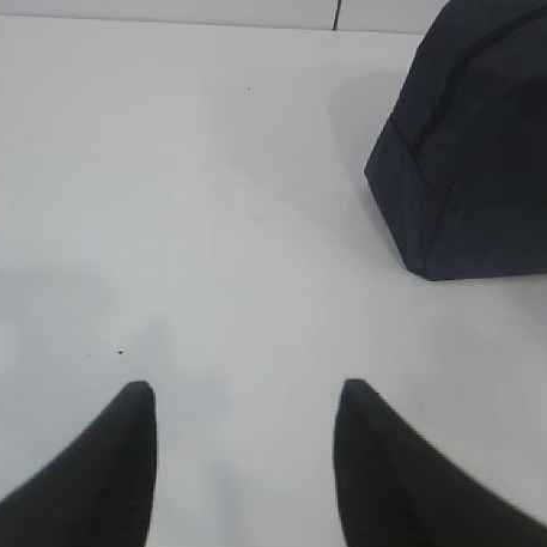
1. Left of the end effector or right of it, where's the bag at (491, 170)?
right
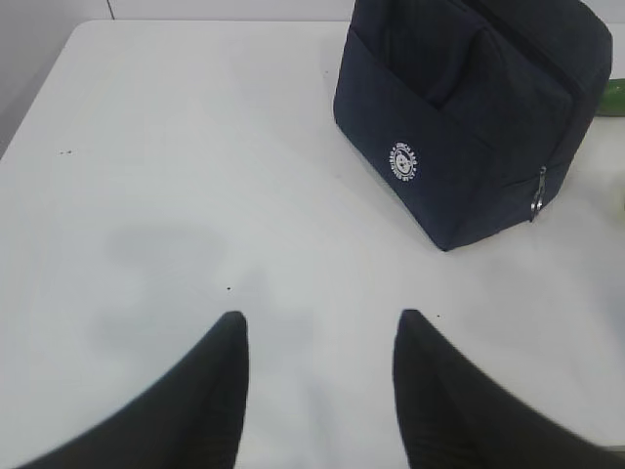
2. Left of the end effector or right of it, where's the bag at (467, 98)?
right
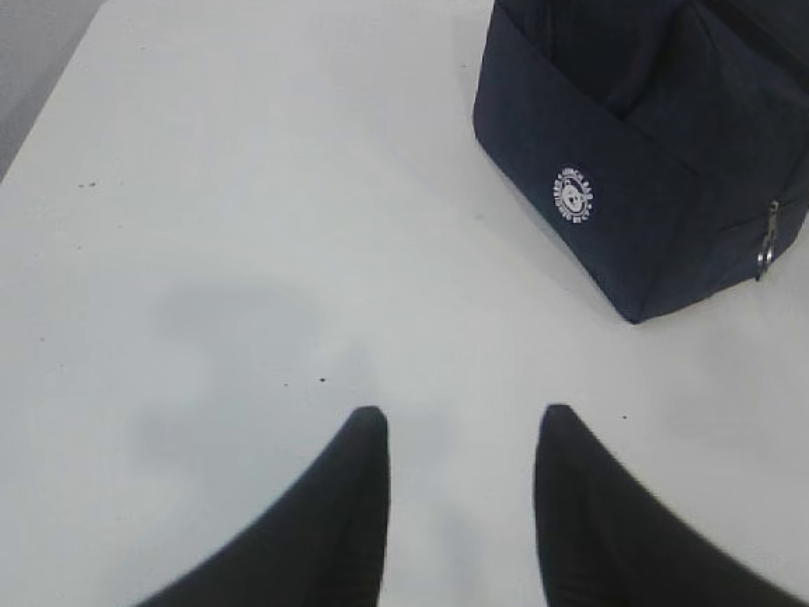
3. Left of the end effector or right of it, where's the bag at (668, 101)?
right
